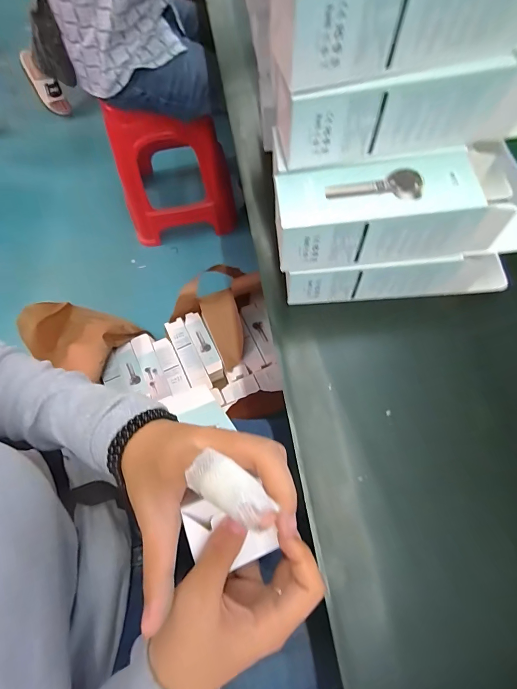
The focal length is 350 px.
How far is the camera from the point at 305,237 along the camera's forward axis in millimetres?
290

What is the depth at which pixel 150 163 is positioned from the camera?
4.966ft

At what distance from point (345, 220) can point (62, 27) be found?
36.32 inches

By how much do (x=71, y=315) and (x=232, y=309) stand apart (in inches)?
20.10

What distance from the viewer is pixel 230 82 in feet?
1.881

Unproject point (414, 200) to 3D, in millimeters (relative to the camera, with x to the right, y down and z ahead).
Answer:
(125, -115, 284)

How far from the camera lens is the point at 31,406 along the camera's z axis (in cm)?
27.0

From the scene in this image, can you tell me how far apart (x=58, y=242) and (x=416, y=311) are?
2010 mm

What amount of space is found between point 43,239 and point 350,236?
2020 mm

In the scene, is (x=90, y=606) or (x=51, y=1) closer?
(x=90, y=606)

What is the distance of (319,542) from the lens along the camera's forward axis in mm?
295

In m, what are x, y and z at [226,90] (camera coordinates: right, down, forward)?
(-0.052, -0.408, 0.568)

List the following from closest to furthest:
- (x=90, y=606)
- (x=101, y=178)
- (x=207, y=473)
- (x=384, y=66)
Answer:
1. (x=207, y=473)
2. (x=384, y=66)
3. (x=90, y=606)
4. (x=101, y=178)

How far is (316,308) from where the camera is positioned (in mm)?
387

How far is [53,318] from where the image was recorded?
1076mm

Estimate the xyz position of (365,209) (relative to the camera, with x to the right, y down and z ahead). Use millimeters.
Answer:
(85, -107, 282)

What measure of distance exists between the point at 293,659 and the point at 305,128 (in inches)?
20.88

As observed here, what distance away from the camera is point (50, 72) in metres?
1.478

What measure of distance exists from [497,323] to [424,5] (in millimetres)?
283

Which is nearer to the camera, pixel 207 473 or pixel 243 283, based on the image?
pixel 207 473

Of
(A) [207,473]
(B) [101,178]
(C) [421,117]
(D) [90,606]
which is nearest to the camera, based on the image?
(A) [207,473]

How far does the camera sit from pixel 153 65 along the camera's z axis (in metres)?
0.829

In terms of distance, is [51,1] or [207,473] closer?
[207,473]
